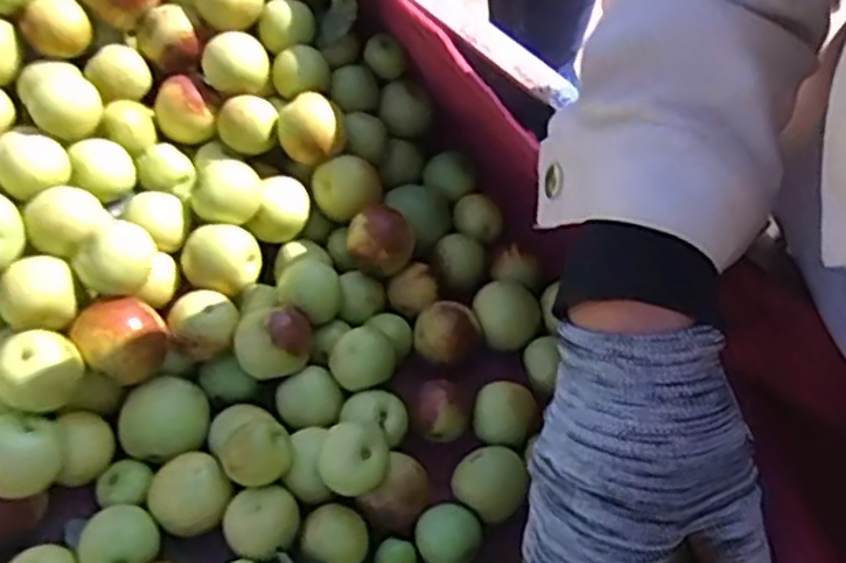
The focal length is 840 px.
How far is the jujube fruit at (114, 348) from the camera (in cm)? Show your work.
Edge pixels: (69, 336), (170, 336)
Real size: about 4.7 cm
Size in pixels = 170 - 69 = 101 px
Depth = focal length * real size / size in pixels = 840 * 4.7 / 101 = 39.1 cm
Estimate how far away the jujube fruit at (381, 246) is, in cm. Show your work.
Edge pixels: (381, 204), (381, 279)
Real size: about 4.0 cm
Size in pixels = 279 - 204 = 75 px
Depth = focal length * real size / size in pixels = 840 * 4.0 / 75 = 44.8 cm
